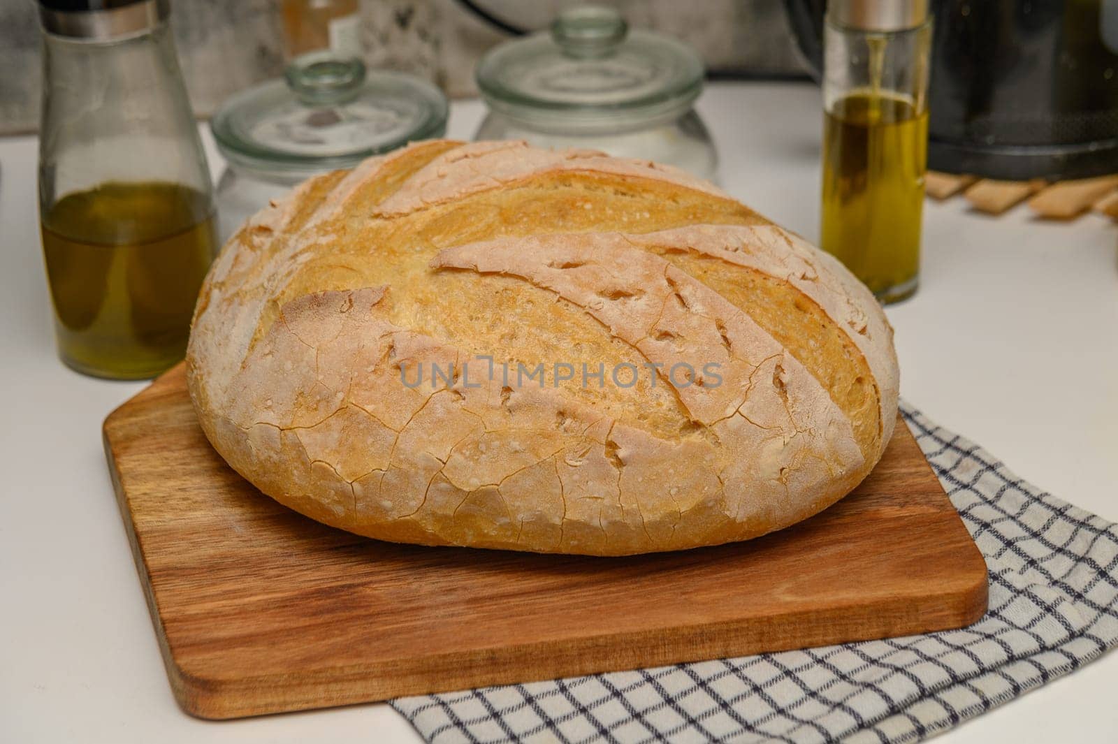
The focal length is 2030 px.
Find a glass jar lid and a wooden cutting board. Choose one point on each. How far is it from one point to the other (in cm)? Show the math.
Glass jar lid: pixel (327, 117), depth: about 91.6 cm
Wooden cutting board: pixel (493, 607), depth: about 70.4 cm
Gap in the image plane: about 21.4 cm
Depth gap = 91.6 - 70.4 = 21.2 cm
Distance = sqrt(gap in the image plane^2 + depth gap^2) = sqrt(21.4^2 + 21.2^2) = 30.1 cm
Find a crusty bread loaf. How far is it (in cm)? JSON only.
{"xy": [528, 297], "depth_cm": 72.5}
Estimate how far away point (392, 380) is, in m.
0.713
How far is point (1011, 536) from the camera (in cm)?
74.3
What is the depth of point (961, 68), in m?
0.942
